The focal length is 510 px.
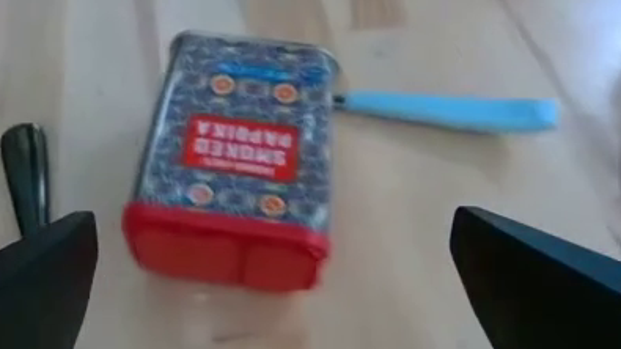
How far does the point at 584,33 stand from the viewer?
0.927 ft

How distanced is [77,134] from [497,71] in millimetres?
200

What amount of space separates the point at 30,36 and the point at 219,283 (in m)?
0.156

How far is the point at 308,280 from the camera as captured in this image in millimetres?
173

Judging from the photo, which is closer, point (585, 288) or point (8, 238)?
point (585, 288)

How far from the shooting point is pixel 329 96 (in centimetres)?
18.4

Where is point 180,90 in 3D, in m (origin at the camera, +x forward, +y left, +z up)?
(0.175, 0.046, 0.030)

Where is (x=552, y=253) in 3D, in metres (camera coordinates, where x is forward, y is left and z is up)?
(0.091, -0.039, -0.013)

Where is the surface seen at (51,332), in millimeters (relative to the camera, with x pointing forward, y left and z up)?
(82, 43, -27)

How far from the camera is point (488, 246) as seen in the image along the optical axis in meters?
0.107

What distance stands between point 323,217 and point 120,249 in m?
0.083

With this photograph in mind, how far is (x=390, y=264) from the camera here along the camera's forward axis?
0.204m

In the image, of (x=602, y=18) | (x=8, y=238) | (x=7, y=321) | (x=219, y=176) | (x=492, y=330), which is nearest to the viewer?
(x=7, y=321)

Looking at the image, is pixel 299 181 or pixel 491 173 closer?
pixel 299 181

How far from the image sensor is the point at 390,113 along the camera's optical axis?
0.233 m

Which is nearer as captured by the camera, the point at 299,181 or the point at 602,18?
the point at 299,181

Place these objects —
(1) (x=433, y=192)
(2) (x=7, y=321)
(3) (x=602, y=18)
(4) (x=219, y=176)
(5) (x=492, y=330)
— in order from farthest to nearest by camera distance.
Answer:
(3) (x=602, y=18) → (1) (x=433, y=192) → (4) (x=219, y=176) → (5) (x=492, y=330) → (2) (x=7, y=321)

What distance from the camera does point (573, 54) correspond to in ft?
0.899

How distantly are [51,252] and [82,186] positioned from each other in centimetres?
13.0

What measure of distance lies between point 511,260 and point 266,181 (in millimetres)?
82

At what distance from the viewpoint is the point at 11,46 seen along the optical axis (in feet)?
0.749

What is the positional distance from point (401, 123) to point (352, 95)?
0.083ft

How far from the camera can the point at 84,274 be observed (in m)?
0.094
